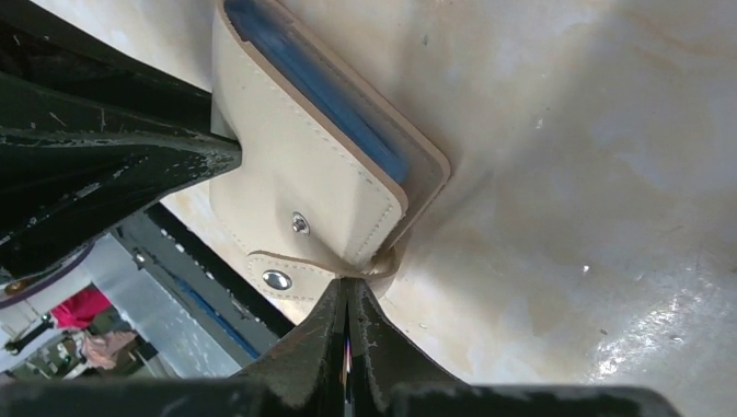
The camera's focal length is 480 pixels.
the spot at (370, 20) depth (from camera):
11.1 centimeters
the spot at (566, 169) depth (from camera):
9.8 centimeters
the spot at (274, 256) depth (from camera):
16.1 centimeters
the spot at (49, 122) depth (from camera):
10.9 centimeters
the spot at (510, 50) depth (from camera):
9.2 centimeters
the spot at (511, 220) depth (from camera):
11.6 centimeters
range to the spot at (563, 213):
10.5 centimeters
